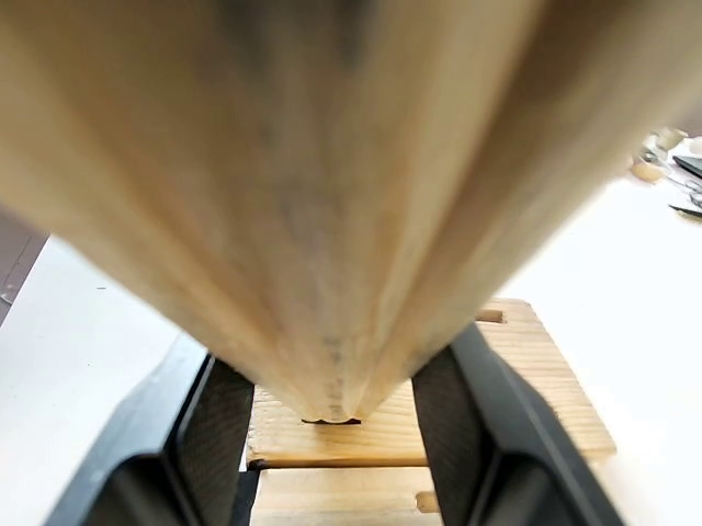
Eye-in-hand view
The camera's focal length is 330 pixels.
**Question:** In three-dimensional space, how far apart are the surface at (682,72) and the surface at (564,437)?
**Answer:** About 5.3 cm

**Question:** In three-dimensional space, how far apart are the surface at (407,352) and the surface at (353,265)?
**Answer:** About 2.6 cm

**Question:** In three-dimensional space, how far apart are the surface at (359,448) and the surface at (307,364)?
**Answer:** About 6.0 cm

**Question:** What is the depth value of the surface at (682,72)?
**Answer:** About 3.7 cm

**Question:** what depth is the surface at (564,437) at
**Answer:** About 5.6 cm

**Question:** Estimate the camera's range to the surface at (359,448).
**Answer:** About 11.1 cm

